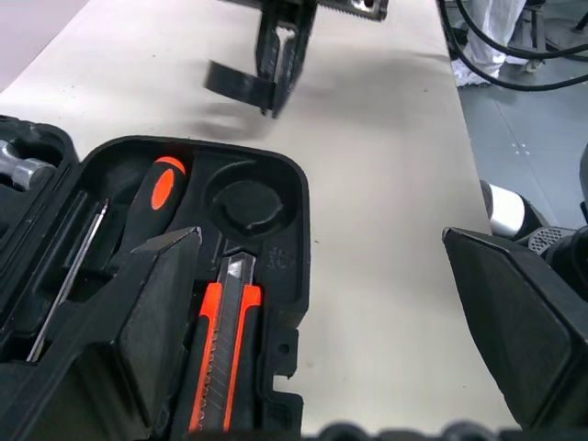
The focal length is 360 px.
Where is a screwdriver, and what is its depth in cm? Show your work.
Pixel: (156, 201)
Edge pixels: (130, 207), (167, 226)
Size in the image = sqrt((167 - 130)**2 + (226 - 207)**2) = 42 px
Physical size ~ 2.5 cm
Distance = focal length * physical size / size in the image = 360 * 2.5 / 42 = 21.4 cm
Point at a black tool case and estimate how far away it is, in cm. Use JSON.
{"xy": [113, 376], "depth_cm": 6.1}
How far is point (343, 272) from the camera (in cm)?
21.5
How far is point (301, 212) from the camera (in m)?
0.21
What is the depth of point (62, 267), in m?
0.19
